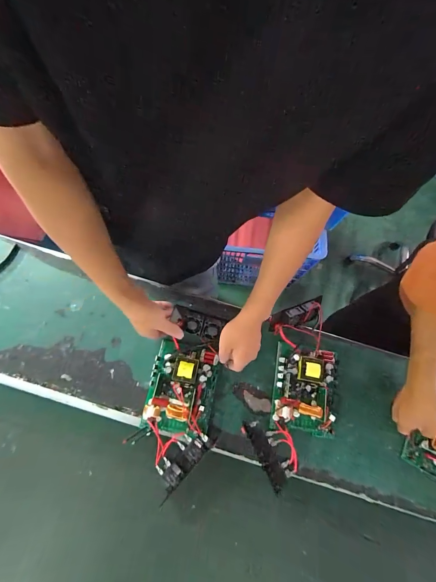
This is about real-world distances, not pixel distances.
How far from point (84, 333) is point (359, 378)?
580mm

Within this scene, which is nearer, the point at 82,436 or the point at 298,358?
the point at 298,358

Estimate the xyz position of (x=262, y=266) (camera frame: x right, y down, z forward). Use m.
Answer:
(0.073, -0.040, 0.435)

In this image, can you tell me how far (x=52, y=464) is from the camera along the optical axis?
83.0 centimetres

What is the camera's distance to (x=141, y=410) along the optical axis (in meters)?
0.51

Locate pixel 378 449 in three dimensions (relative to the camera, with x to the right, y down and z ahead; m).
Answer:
(0.304, 0.300, 0.500)

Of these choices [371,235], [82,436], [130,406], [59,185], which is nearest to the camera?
[59,185]

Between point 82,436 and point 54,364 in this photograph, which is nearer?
point 54,364

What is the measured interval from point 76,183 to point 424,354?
558mm

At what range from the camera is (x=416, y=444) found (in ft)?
1.62

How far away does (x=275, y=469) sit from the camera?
0.45 meters

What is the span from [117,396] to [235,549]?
0.46 meters

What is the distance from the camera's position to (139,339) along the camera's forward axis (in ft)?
1.82

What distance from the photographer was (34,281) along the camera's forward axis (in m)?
0.58

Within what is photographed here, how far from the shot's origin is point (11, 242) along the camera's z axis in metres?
0.58

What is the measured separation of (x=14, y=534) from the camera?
712 mm

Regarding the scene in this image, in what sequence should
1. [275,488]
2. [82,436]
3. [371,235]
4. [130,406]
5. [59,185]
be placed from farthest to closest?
[371,235], [82,436], [130,406], [275,488], [59,185]

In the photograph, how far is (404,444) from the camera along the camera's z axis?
19.67 inches

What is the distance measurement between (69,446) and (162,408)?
61.8cm

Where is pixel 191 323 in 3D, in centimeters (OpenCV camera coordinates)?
(-5.2, 6.3, 52.3)

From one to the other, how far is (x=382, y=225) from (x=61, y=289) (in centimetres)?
146.0

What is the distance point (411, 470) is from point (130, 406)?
53.5 cm

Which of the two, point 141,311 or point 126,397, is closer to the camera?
point 141,311
